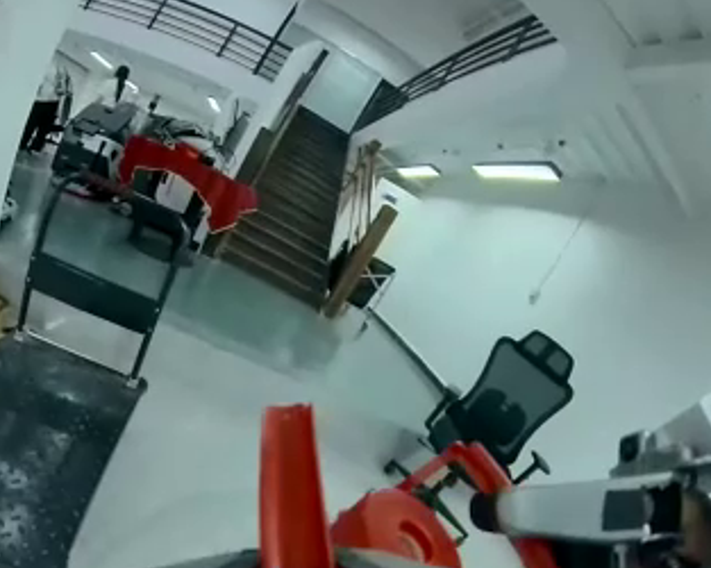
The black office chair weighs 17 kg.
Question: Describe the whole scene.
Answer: This is a tilted view of a bright indoor space with white walls, a dark staircase and black railings on an upper level. A black office chair with a headrest stands near the right wall, a platform with a dark handle is on the left, and a red cloth hangs over something in the background. Red and silver equipment fills the bottom and right edges of the view.

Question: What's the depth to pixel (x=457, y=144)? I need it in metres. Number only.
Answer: 4.44

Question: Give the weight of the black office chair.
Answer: The black office chair weighs 17 kg.

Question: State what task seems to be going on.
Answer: No clear task can be made out, as nothing is visibly being gripped or handled.

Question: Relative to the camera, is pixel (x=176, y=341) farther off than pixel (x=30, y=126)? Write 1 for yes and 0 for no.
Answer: 0

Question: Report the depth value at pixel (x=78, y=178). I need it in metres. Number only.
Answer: 0.95

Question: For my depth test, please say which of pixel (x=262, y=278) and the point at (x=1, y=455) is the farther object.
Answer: pixel (x=262, y=278)

